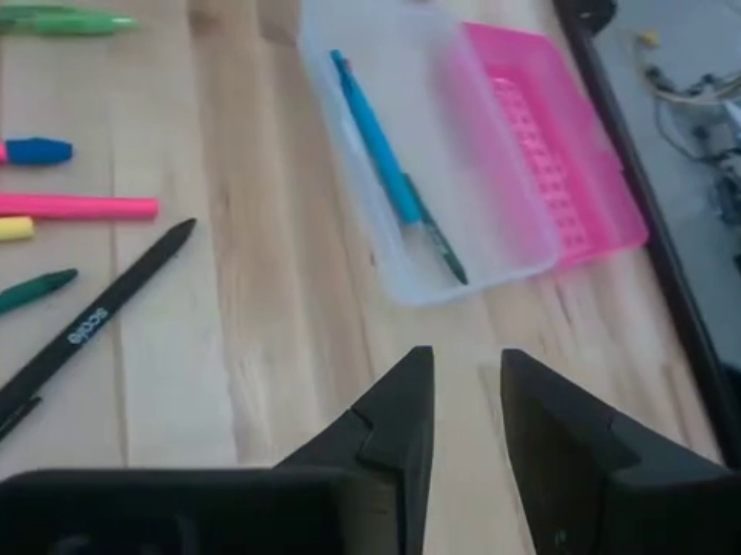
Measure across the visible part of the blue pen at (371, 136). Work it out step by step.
Real size ≈ 13.0 cm
Edge pixels: (330, 53), (415, 223)
Apparent size = √((415 − 330)² + (223 − 53)²) = 190 px
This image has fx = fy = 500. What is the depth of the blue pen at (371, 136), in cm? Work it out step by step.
Distance = focal length × real size / apparent size = 500 × 13.0 / 190 = 34.2 cm
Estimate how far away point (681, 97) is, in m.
2.967
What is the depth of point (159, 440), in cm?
21.7
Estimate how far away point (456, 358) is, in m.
0.321
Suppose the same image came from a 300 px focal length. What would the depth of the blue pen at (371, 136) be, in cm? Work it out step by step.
Distance = focal length × real size / apparent size = 300 × 13.0 / 190 = 20.5 cm
